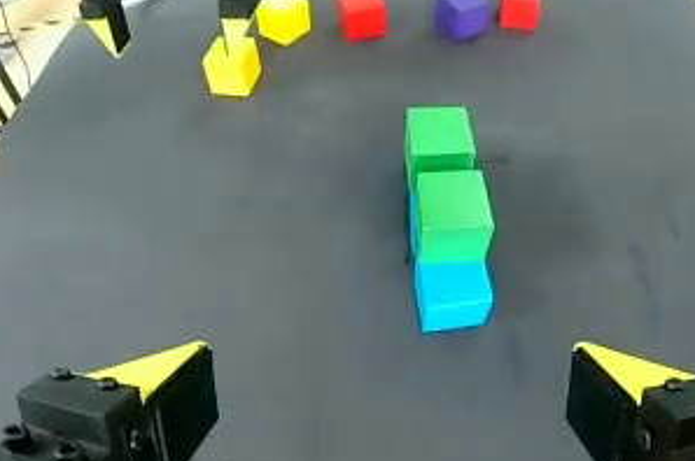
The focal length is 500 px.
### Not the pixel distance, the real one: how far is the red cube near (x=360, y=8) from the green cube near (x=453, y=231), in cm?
22.5 cm

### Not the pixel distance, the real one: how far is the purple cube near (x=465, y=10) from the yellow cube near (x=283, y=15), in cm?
13.8 cm

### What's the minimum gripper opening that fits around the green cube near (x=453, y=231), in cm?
3.0 cm

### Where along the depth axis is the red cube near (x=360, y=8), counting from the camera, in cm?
35.7 cm

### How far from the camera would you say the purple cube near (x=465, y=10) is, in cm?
35.6 cm

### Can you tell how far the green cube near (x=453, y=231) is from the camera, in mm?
200 mm

